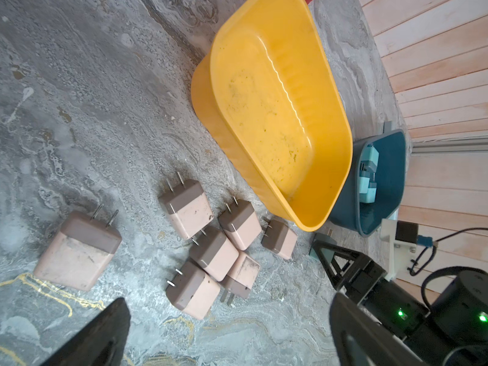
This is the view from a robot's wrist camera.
Horizontally in the image, the yellow tub @ (267,103) is, relative to the blue bin @ (353,215), to the left.
The yellow tub @ (267,103) is the target; the vertical direction the blue bin @ (353,215) needs to travel in the image is up.
